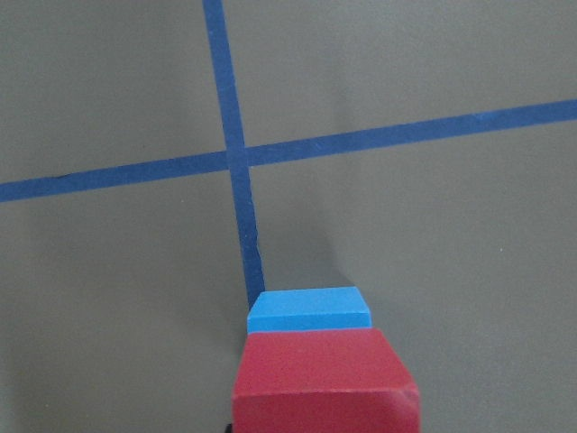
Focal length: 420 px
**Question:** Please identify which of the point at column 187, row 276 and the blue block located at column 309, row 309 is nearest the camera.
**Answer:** blue block located at column 309, row 309

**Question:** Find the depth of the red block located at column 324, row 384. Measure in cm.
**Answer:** 12.0

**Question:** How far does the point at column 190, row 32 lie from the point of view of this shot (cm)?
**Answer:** 21.6

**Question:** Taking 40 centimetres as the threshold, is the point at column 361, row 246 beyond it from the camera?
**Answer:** No.

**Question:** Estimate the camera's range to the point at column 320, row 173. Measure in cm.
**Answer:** 21.6

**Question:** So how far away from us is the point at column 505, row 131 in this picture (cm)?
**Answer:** 21.0

